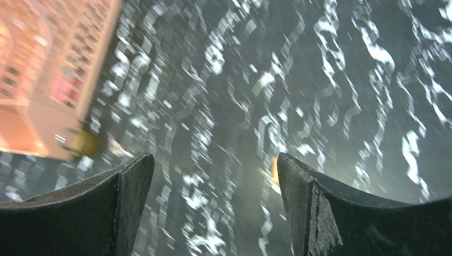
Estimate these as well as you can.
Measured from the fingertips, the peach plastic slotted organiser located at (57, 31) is 34.4 cm away.
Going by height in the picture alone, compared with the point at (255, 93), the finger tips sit lower.
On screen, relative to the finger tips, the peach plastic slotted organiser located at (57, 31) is higher.
